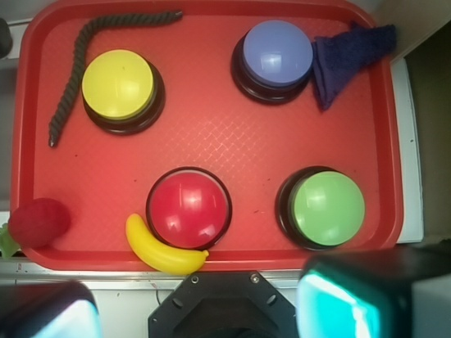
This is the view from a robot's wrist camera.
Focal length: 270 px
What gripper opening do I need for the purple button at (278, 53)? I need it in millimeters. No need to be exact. 71mm
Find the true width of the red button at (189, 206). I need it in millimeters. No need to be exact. 78mm
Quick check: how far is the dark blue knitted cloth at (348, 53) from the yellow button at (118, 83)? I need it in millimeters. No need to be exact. 238mm
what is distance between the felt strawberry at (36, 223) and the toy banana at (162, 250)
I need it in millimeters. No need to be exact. 118mm
